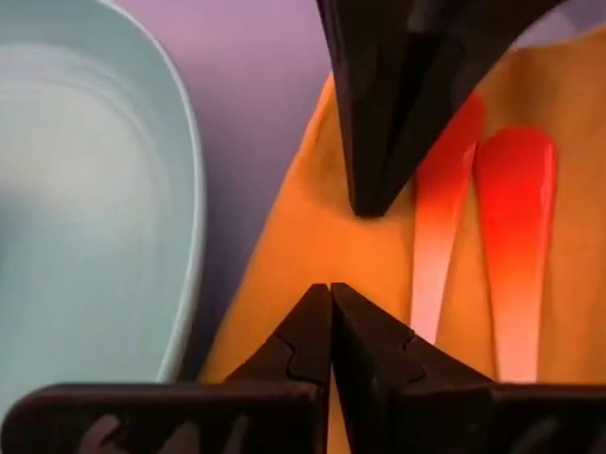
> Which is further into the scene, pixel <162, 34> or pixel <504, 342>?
pixel <162, 34>
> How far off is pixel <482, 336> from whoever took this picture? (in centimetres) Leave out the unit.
10.4
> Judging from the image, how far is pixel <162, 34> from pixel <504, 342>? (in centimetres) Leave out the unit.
18.4
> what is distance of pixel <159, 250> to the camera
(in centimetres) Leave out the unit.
13.1
